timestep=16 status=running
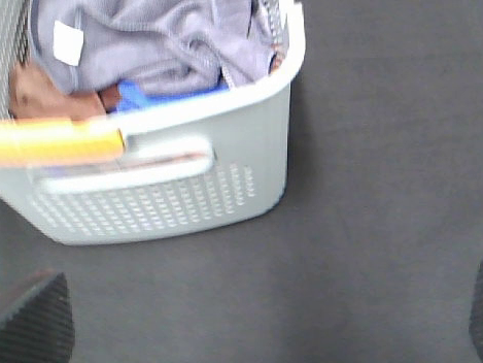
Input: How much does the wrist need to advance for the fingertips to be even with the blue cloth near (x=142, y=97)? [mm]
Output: 372 mm.
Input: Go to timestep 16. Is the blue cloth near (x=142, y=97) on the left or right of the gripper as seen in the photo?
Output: For the blue cloth near (x=142, y=97), it's left.
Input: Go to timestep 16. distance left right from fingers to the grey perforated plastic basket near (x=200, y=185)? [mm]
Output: Looks like 48 mm to the left.
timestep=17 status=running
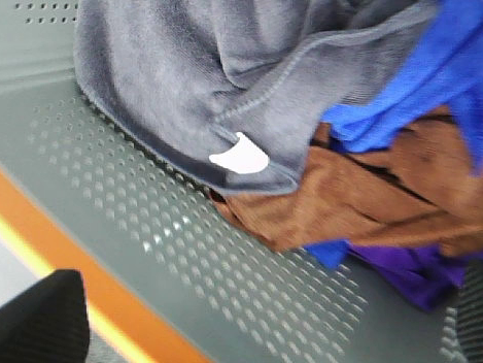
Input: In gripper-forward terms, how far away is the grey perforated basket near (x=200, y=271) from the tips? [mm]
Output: Approx. 161 mm.
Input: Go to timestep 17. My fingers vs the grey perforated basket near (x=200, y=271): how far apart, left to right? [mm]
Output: It comes to 38 mm to the left.
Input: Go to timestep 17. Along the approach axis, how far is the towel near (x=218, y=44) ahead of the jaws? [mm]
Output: I'd say 224 mm.
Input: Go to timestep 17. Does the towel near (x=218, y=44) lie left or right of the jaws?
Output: Left!
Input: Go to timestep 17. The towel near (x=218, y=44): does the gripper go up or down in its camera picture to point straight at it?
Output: Up from the camera's view.
